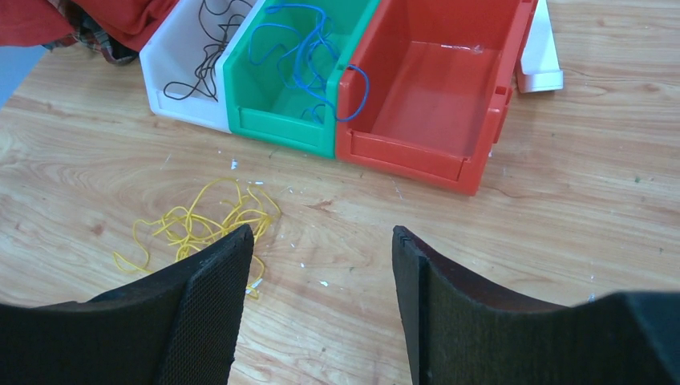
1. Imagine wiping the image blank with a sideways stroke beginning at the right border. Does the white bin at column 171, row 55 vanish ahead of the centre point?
no
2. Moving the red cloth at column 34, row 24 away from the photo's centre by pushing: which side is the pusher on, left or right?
right
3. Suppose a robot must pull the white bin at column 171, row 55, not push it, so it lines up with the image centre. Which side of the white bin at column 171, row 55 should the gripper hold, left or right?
right
